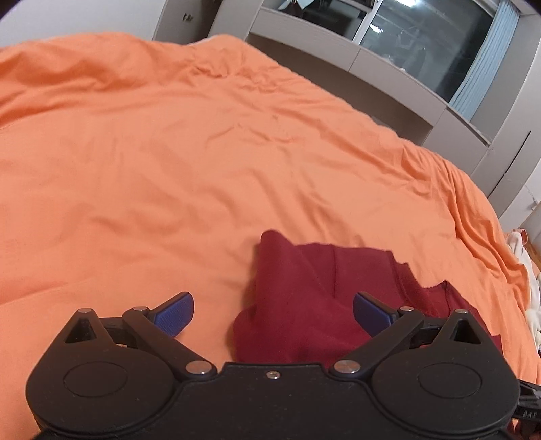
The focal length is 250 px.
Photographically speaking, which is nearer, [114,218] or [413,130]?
[114,218]

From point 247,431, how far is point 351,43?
1727 millimetres

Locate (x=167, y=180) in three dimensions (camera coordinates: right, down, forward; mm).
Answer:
(-129, -62, 281)

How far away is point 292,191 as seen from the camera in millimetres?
381

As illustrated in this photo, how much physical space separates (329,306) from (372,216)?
26.1cm

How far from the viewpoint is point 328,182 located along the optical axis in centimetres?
48.1

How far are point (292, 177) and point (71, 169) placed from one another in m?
0.337

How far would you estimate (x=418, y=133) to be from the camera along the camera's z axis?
57.77 inches

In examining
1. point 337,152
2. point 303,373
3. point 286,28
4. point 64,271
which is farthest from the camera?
point 286,28

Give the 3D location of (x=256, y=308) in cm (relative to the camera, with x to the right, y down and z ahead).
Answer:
(-1.4, 5.9, 19.4)

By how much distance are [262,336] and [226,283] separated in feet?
0.249

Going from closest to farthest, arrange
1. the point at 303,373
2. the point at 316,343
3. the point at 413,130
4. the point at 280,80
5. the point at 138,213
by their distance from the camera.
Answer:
the point at 303,373 < the point at 316,343 < the point at 138,213 < the point at 280,80 < the point at 413,130

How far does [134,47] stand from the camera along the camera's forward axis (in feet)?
1.331

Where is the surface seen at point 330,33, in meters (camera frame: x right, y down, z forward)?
(0.344, -1.231, 1.170)

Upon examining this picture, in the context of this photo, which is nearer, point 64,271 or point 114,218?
point 64,271

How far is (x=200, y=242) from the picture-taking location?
0.249 metres

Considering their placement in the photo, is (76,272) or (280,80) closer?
(76,272)

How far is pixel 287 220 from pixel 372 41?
239.4 centimetres

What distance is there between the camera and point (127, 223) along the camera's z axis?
0.713 feet

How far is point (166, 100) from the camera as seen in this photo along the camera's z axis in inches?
17.29

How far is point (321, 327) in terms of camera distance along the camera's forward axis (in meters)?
0.208

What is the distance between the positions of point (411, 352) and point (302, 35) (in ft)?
5.657

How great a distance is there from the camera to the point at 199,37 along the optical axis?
1.529 m
